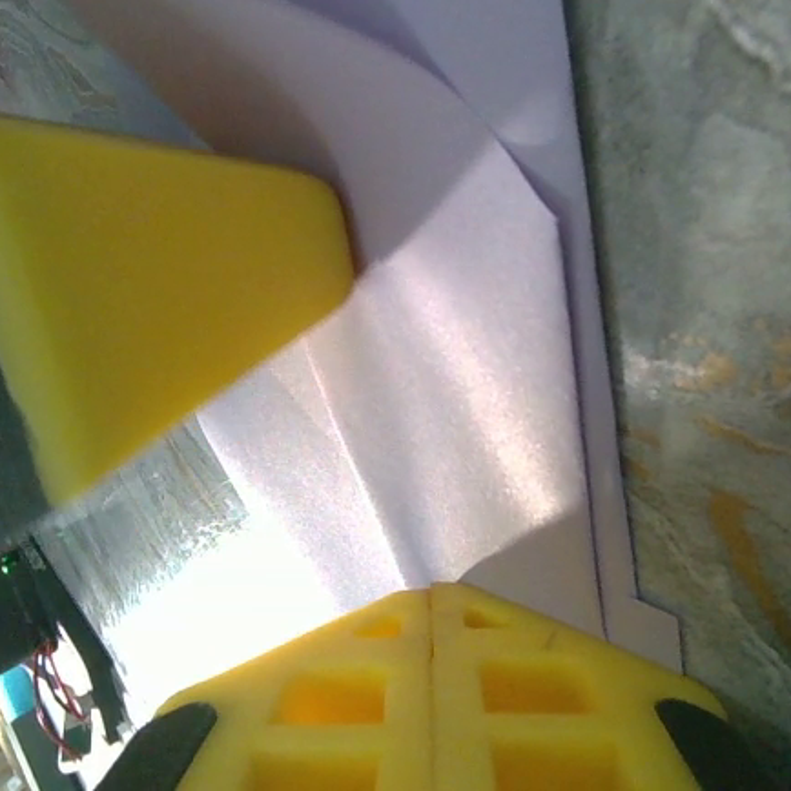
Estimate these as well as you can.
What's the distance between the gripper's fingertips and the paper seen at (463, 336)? 4.2 centimeters from the fingertips.
